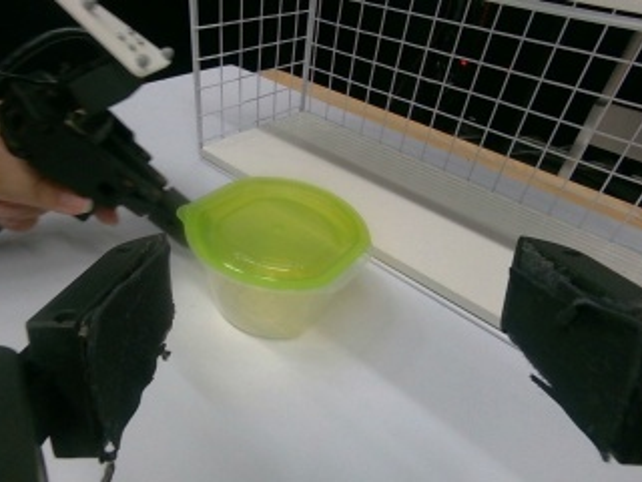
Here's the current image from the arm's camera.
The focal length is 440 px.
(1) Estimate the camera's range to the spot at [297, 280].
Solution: about 233 mm
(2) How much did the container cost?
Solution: The photo doesn't show what the container cost.
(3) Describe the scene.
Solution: A translucent plastic container with a lime-green lid sits on a white surface, between two dark gripper jaws at the sides of the view. Behind it is a white wire grid structure with a pale base. At the left, a hand is next to a black mechanical device that reaches toward the container.
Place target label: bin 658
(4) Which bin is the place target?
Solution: The place target is bin 658.
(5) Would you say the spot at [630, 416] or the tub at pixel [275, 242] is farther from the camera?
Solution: the tub at pixel [275, 242]
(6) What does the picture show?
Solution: It shows a gripper's view of a lidded plastic container on a white table, with a white wire rack behind it and a hand by a black device at the left.
